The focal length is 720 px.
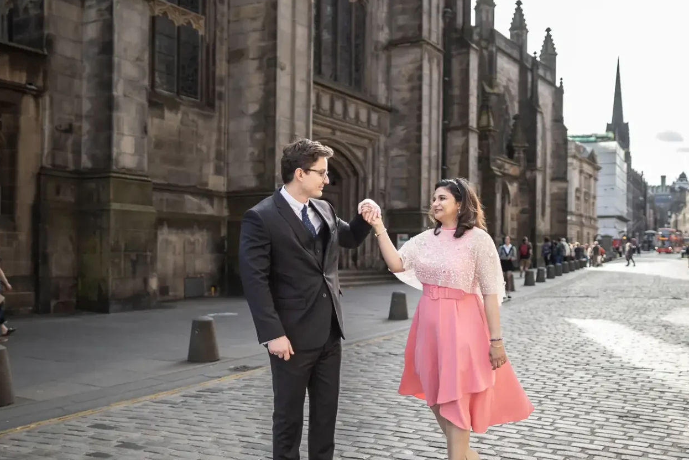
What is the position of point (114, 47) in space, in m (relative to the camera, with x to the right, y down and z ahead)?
(-4.59, -3.62, 14.99)

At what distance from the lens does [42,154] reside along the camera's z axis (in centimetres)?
1474

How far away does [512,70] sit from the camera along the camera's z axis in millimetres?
46557

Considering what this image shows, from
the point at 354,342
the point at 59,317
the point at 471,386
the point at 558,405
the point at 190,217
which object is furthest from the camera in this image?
the point at 190,217

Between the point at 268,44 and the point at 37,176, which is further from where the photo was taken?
the point at 268,44

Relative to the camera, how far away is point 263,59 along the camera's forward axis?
62.2 ft

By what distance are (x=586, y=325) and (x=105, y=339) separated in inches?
321

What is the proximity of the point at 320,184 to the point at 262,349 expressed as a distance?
21.1ft

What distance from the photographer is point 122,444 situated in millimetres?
5261

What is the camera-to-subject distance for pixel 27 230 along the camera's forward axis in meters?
14.3

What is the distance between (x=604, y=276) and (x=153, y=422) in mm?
29729

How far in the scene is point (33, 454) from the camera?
5047 millimetres

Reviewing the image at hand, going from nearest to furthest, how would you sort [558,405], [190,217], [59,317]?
[558,405], [59,317], [190,217]

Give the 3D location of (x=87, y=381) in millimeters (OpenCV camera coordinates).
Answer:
(-2696, 1588, 7629)

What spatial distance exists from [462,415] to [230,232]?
15.7m

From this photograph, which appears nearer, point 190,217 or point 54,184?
point 54,184

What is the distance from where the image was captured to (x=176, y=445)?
17.1 feet

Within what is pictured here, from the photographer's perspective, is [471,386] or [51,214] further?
[51,214]

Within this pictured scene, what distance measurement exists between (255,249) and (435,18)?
83.5 ft

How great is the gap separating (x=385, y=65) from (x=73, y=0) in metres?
13.7

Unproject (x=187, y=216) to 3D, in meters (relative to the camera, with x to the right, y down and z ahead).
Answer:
(-3.85, -0.31, 18.02)

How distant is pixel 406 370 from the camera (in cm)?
417

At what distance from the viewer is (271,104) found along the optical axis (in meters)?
18.8
